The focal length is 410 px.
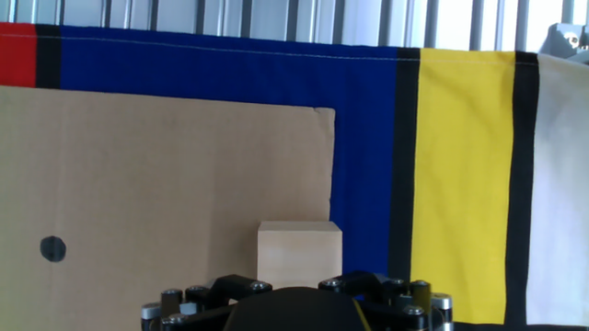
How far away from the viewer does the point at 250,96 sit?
355mm

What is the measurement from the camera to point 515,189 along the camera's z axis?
35.7cm

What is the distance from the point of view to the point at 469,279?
0.36 metres

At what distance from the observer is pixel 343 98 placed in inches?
14.00

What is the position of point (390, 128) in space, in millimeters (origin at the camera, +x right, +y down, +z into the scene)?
(79, -37, 356)

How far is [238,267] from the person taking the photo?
1.154 feet

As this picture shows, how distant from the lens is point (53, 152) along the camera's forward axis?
0.35 metres

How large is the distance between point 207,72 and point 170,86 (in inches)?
1.32

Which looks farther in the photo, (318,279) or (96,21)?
(96,21)

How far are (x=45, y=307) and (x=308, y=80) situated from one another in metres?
0.29

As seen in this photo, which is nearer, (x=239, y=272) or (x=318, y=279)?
(x=318, y=279)

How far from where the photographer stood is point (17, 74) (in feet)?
1.15

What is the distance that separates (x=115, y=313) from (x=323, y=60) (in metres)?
0.28

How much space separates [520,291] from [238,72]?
0.31m

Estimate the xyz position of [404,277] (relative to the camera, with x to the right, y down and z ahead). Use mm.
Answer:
(92, 91, 359)

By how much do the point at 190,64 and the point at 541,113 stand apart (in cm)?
30.1

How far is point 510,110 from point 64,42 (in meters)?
0.38

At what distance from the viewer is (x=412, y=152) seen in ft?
1.17

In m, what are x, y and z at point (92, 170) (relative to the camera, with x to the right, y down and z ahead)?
(-0.172, -0.001, 0.350)

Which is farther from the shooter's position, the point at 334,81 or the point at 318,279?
the point at 334,81

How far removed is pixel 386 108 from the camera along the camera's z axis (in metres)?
0.36
